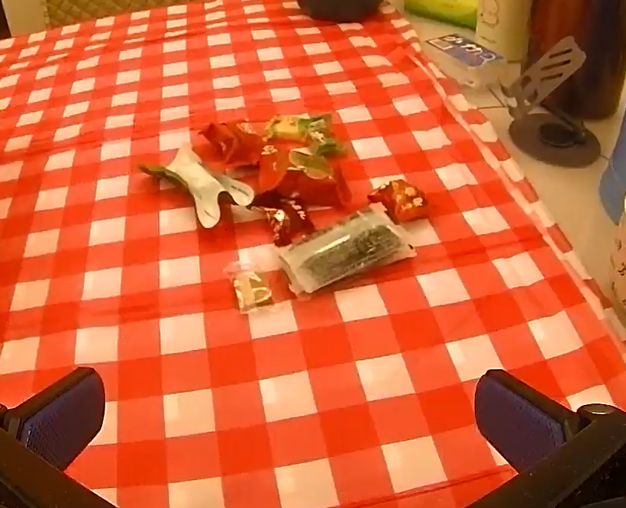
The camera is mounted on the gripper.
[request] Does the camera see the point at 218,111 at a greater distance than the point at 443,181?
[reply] yes
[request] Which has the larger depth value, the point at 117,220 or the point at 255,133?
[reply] the point at 255,133
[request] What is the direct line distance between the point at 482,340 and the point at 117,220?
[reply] approximately 28.7 cm
